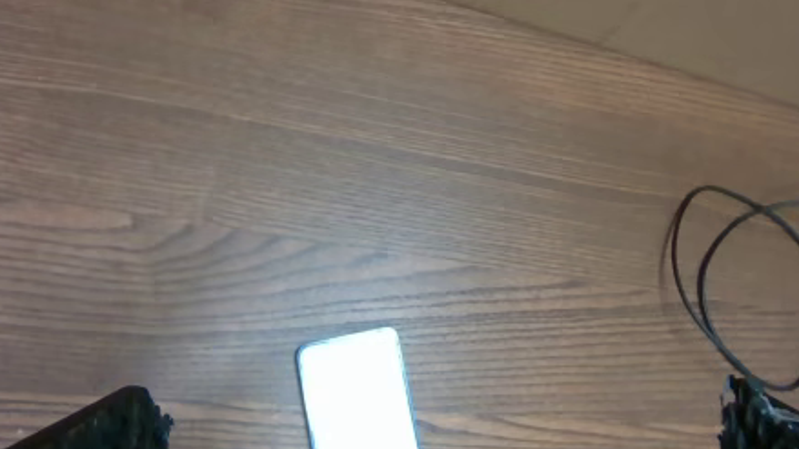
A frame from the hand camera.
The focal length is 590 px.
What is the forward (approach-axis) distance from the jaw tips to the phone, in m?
0.257m
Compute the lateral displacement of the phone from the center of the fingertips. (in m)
0.066m to the left
